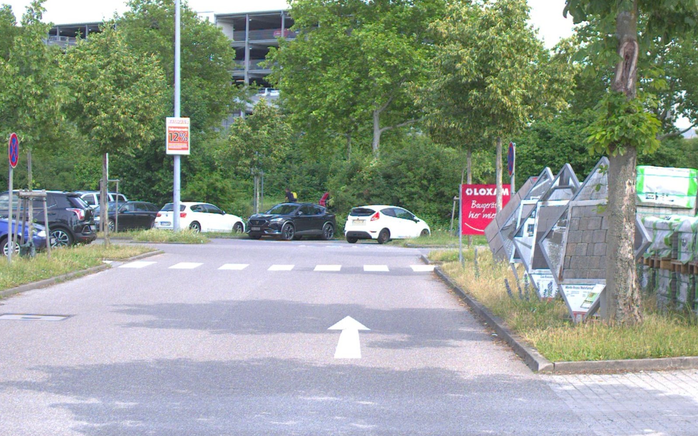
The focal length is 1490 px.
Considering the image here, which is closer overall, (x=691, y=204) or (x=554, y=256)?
(x=554, y=256)

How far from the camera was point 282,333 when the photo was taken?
53.5 ft

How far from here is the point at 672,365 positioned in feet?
41.2

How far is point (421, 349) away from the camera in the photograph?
14.7 meters

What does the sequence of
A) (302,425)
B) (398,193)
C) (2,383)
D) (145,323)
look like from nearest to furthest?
(302,425), (2,383), (145,323), (398,193)

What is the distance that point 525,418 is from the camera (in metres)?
10.2

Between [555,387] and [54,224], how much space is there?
23.0m

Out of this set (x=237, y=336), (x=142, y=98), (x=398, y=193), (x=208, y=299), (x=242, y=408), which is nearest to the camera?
(x=242, y=408)

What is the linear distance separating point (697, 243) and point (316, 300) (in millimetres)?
6146

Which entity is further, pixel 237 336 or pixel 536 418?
pixel 237 336

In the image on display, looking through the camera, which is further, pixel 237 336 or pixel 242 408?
pixel 237 336

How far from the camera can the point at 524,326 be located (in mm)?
15879

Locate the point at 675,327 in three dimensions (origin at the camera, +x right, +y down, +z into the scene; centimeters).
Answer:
(310, 104, 1413)

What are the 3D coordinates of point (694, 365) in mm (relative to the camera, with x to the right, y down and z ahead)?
(2902, 1233, 12518)

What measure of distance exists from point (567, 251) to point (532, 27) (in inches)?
463

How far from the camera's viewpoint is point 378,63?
74571mm

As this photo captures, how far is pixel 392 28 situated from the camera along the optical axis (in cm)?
7291

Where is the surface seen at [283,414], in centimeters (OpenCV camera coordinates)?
(-45, 135, 1033)

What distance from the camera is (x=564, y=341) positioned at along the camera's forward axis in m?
13.8

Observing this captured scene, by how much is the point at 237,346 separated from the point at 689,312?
5.12 meters

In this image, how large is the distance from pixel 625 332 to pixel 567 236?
2.58 m

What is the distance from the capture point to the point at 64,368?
42.2 ft

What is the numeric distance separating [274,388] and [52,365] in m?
2.47
